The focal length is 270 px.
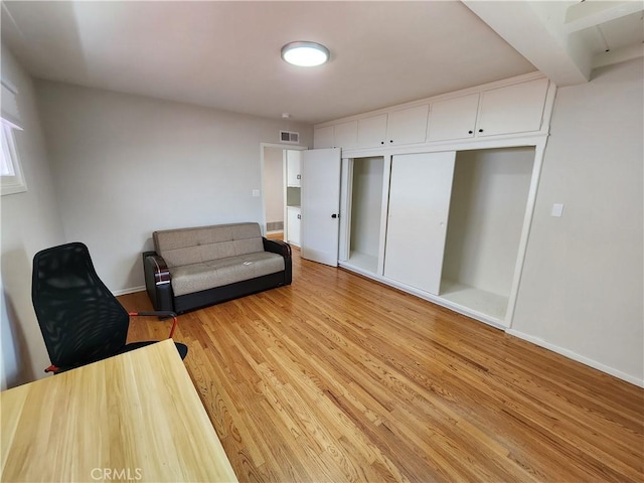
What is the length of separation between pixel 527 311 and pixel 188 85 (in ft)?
13.4

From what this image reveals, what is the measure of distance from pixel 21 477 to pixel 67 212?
316 centimetres

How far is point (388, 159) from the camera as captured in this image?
3592mm

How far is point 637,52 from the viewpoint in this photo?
185cm

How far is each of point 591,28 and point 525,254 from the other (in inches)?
67.1

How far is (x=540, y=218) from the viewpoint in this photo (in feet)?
7.90

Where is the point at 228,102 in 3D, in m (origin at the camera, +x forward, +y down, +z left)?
(3.35, -1.76, 1.17)

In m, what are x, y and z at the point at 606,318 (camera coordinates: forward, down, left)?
(2.15, 0.62, -2.30)

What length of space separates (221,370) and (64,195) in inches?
106

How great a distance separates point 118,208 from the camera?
10.6 feet

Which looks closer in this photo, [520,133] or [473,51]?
[473,51]

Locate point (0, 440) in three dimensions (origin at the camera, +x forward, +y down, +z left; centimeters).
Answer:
(83, 62, 101)

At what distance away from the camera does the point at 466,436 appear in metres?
1.61

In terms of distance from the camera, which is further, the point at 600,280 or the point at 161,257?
the point at 161,257

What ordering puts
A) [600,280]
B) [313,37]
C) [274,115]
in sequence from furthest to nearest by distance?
[274,115] > [600,280] > [313,37]

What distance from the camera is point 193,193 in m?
3.74

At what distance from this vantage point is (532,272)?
8.19ft

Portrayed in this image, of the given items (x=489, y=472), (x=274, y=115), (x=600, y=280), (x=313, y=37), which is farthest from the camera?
(x=274, y=115)

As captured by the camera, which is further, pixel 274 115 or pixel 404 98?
pixel 274 115

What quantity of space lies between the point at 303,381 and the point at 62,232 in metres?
3.07

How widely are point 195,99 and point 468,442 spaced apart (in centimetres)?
415

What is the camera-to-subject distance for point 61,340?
135cm

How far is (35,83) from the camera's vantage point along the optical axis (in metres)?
2.66
